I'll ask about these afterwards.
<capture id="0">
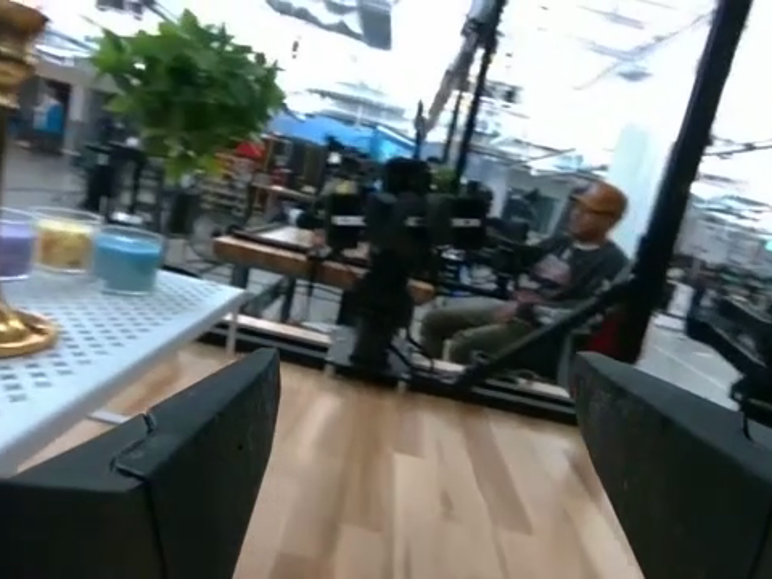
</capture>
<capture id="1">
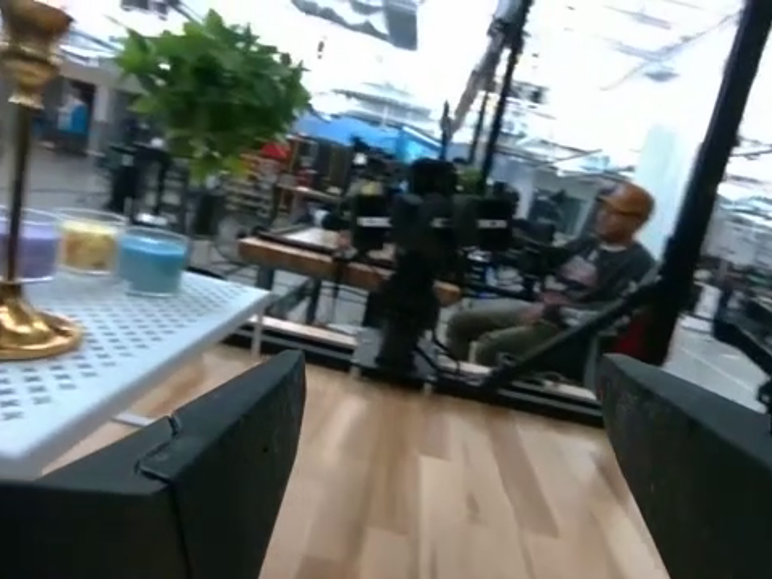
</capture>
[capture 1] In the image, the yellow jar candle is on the left.
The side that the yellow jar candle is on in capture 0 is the left.
